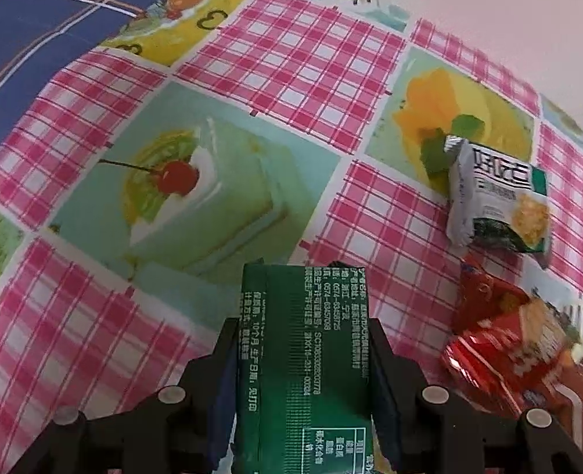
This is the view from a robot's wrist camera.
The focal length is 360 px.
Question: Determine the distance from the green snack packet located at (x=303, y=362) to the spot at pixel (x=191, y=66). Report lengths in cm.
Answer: 18.8 cm

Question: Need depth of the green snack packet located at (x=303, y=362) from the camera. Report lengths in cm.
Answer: 9.8 cm

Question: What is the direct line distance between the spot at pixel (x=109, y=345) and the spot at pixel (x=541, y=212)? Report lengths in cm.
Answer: 22.9 cm

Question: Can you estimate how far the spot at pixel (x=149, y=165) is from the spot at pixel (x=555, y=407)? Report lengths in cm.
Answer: 22.5 cm

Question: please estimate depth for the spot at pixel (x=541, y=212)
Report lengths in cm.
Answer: 16.6 cm

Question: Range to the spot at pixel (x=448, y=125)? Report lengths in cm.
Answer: 21.0 cm

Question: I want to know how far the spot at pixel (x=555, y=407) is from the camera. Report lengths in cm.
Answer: 11.1 cm

